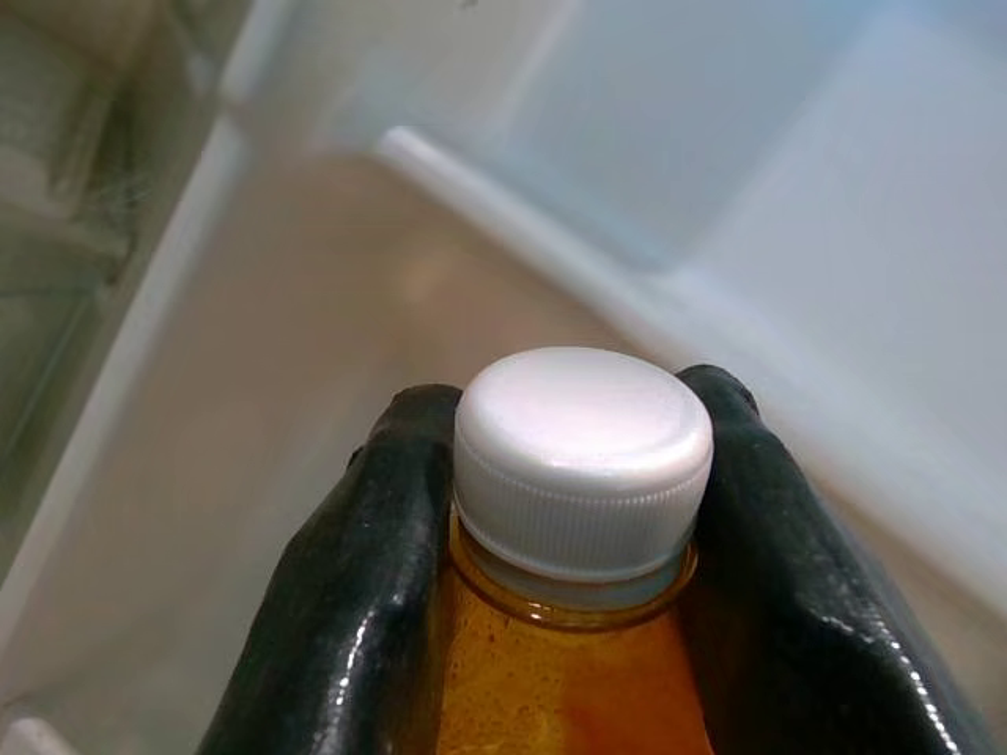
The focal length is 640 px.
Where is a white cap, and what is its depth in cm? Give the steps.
Pixel: (586, 444)
Edges: (455, 448), (699, 500)
Size in pixels = √((699 − 455)² + (500 − 448)²) = 249 px
Actual size ≈ 2.6 cm
Depth = focal length × actual size / size in pixels = 640 × 2.6 / 249 = 6.7 cm
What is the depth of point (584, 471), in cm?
6.0
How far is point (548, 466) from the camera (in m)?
0.06
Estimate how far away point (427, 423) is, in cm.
7.7
